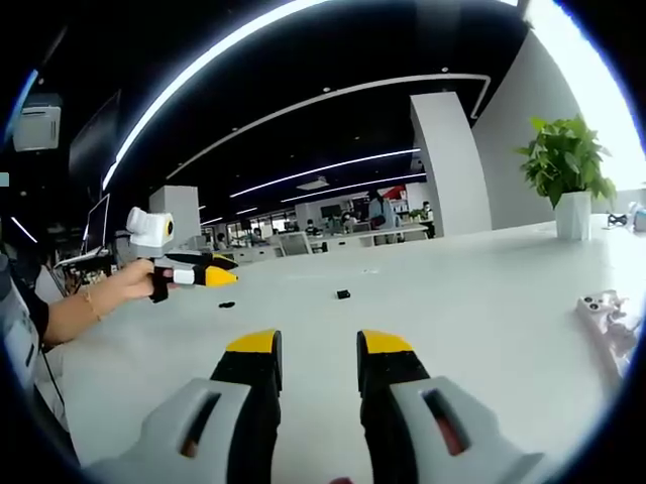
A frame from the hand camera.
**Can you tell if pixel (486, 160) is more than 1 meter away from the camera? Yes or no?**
yes

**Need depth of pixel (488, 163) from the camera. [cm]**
about 204.6 centimeters

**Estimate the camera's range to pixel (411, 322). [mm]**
about 242 millimeters

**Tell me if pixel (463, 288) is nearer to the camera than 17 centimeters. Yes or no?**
no

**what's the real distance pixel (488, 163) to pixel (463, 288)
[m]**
about 2.855 meters

